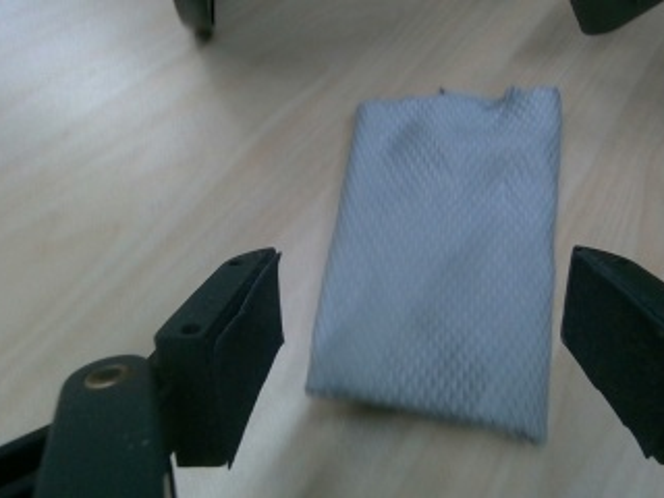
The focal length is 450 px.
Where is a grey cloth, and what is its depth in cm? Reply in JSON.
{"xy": [432, 330], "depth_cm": 15.1}
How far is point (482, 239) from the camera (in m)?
0.170
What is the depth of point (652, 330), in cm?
6.7
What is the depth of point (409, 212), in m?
0.174
